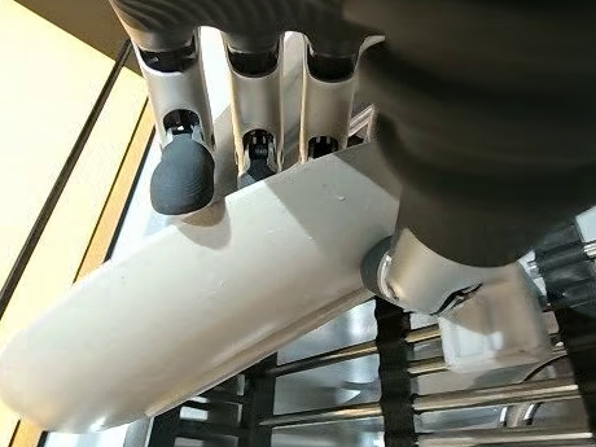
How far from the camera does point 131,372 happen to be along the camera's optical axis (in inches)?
4.78

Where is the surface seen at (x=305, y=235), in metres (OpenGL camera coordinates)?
(0.002, -0.003, -0.118)

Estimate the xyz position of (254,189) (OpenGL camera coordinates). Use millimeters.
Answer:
(-13, 10, -118)

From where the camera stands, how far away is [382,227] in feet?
0.402

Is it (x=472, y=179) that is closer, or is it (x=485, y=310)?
(x=472, y=179)

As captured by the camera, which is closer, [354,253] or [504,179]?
[504,179]

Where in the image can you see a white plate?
(187, 323)

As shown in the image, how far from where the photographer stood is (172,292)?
11.7 cm

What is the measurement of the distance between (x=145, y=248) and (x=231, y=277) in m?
0.026

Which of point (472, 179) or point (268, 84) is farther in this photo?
point (268, 84)

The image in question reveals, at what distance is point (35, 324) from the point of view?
0.118 metres

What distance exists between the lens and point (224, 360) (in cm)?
12.8

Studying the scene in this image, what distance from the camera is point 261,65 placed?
0.141 metres

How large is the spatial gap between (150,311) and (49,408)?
47mm

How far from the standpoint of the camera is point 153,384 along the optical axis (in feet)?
0.411

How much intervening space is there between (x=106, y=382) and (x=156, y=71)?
9.4 cm

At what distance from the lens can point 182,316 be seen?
0.118 metres
